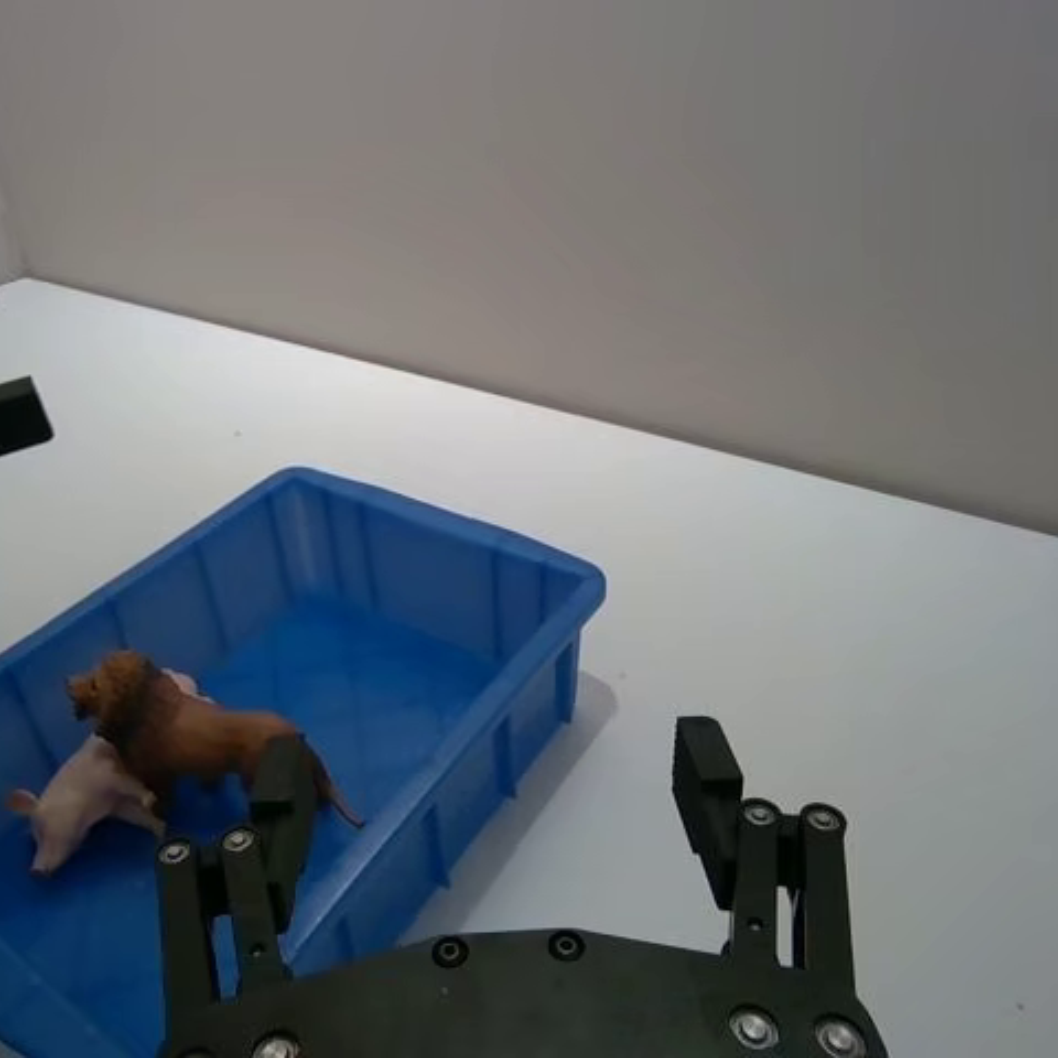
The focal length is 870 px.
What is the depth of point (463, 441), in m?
0.578
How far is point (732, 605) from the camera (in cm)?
43.7
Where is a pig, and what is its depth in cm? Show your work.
Position in the image: (91, 787)
Edge pixels: (29, 820), (137, 781)
Span in the image = sqrt((137 - 29)^2 + (820 - 781)^2) = 115 px
Real span: about 4.0 cm
Depth = focal length * real span / span in the image = 870 * 4.0 / 115 = 30.3 cm
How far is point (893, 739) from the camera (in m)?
0.364
